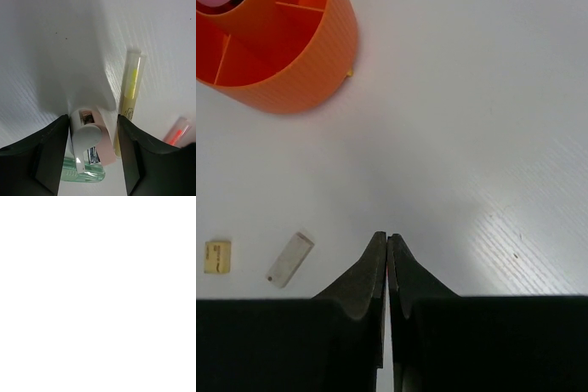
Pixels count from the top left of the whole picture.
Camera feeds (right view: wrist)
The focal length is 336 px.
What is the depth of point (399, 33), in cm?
33.2
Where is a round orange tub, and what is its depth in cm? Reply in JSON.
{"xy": [288, 73], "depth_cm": 25.3}
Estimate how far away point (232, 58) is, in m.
0.274
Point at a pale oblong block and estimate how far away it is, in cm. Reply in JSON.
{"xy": [290, 259], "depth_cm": 32.5}
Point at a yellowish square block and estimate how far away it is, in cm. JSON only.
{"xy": [217, 256], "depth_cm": 33.9}
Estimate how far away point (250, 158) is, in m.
0.352
